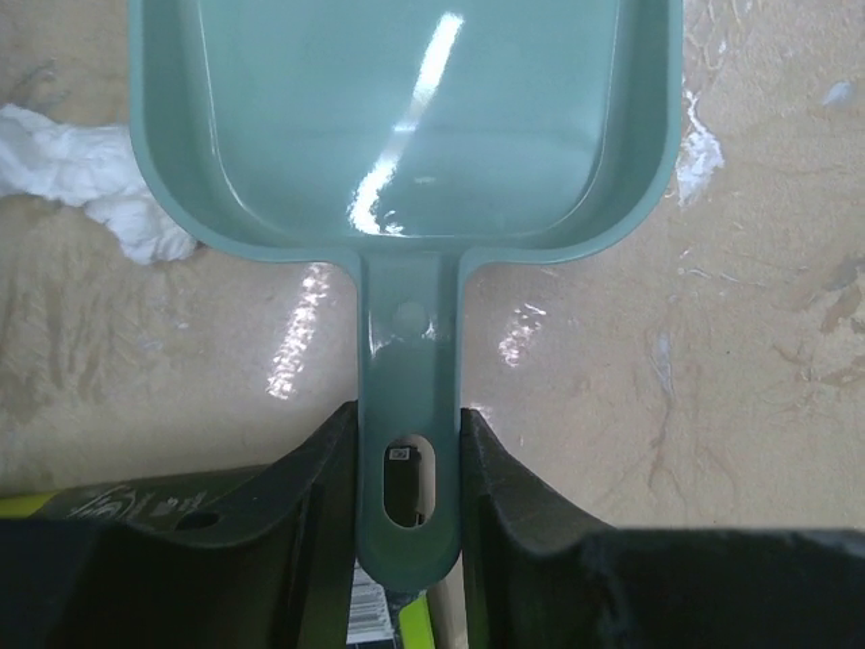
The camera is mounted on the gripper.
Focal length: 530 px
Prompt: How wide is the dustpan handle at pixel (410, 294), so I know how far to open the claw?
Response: 0.9 in

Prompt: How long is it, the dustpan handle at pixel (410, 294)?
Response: 3.2 in

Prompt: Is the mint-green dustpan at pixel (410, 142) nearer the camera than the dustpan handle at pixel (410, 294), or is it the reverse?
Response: the dustpan handle

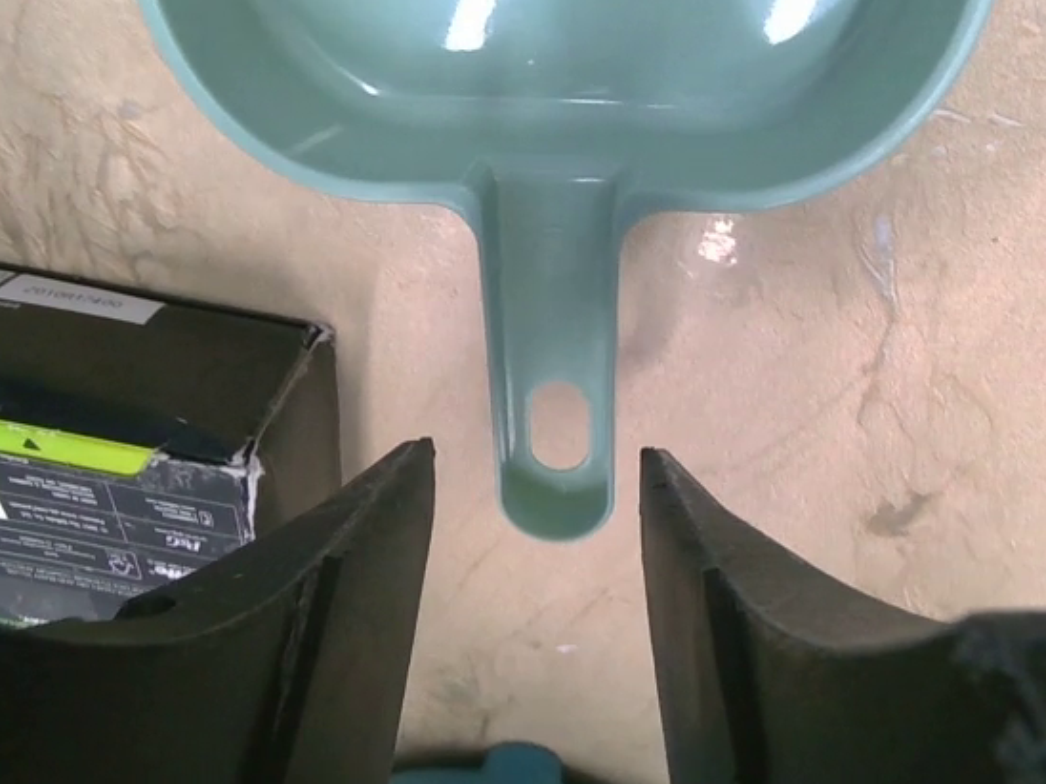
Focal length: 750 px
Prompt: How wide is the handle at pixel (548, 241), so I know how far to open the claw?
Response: 1.0 in

